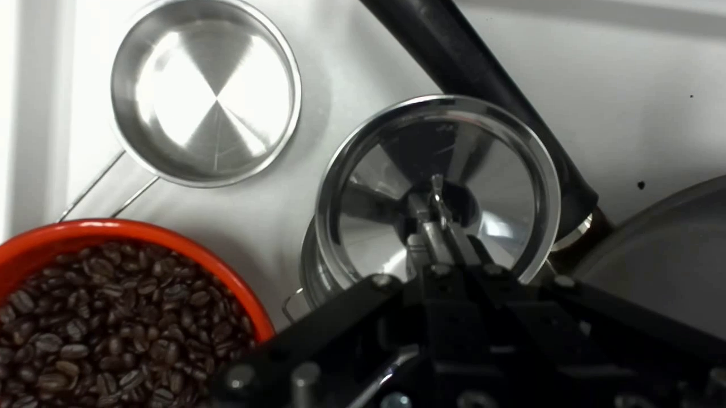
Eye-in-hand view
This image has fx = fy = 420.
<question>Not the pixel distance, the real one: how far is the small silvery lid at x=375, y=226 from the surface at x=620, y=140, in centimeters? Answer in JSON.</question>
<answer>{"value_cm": 17.4}</answer>
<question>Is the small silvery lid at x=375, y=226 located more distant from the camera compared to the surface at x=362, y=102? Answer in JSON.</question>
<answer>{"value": false}</answer>
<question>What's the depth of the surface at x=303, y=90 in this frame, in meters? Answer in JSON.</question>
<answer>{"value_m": 0.242}</answer>
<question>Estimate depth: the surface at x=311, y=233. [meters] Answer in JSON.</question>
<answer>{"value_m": 0.214}</answer>
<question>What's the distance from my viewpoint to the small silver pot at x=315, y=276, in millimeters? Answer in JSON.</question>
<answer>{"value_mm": 212}</answer>
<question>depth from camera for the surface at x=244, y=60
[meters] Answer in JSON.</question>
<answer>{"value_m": 0.236}</answer>
